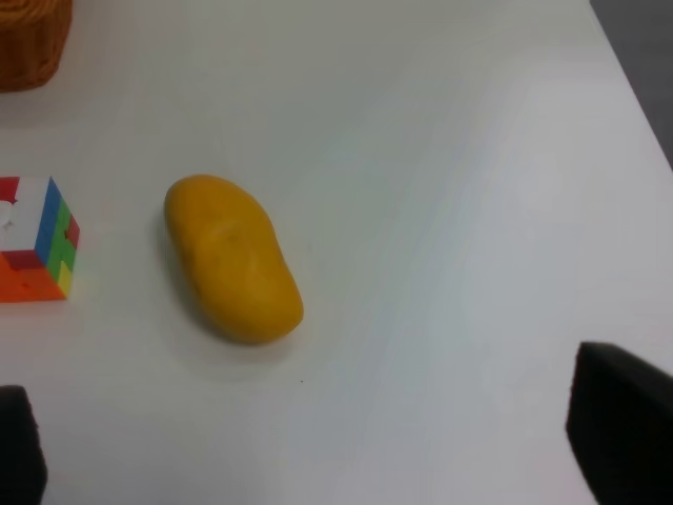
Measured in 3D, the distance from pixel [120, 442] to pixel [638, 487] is 24.6 cm.
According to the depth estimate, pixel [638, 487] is 8.4 cm from the camera.
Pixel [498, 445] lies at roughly 29.6 cm from the camera.
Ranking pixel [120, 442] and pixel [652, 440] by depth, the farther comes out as pixel [120, 442].
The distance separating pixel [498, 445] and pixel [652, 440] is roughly 22.1 cm.
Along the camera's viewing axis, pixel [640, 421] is 8.8 cm out.
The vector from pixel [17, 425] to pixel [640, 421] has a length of 9.0 cm.
